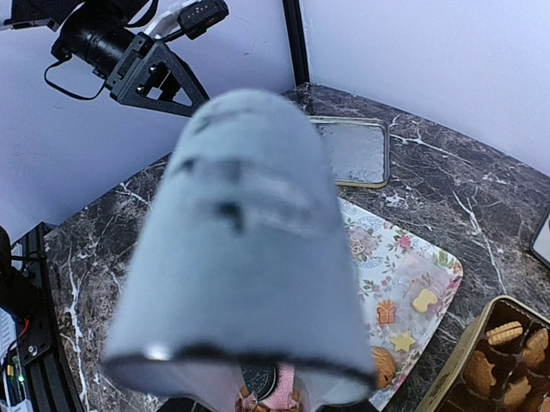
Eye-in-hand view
Centering the tool tip on the floral tray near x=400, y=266 calls for a sideways translation of 0.143 meters to the right.
The approach depth from the fingertips to the floral tray is about 0.175 meters.
